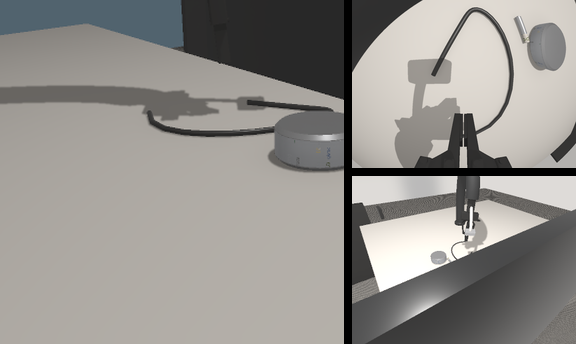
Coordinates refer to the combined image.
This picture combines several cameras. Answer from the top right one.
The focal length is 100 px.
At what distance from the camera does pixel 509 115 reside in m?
0.183

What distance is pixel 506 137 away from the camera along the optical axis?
0.206 meters

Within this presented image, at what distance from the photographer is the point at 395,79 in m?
0.134

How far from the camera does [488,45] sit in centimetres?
13.5

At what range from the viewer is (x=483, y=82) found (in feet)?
0.499

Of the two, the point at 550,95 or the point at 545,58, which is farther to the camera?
the point at 550,95

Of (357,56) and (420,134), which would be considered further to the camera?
(357,56)

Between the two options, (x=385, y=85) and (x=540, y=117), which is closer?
(x=385, y=85)

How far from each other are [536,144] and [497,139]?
8.72 inches

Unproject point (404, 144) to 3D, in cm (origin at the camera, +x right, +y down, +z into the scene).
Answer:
(-14.3, 14.5, 18.1)

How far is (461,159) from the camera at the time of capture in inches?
8.59

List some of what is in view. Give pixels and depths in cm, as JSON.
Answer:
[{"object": "battery", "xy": [522, 29], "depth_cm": 12.3}, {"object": "can", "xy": [548, 46], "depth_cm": 10.9}]

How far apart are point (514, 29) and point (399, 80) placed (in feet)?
0.644

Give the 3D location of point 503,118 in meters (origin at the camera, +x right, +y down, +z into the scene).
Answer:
(0.078, 0.067, 0.182)

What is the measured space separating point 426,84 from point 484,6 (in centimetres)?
14.3

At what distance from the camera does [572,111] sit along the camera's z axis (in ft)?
0.839

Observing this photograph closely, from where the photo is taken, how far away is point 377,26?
1.383ft

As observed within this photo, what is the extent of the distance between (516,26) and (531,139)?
316mm
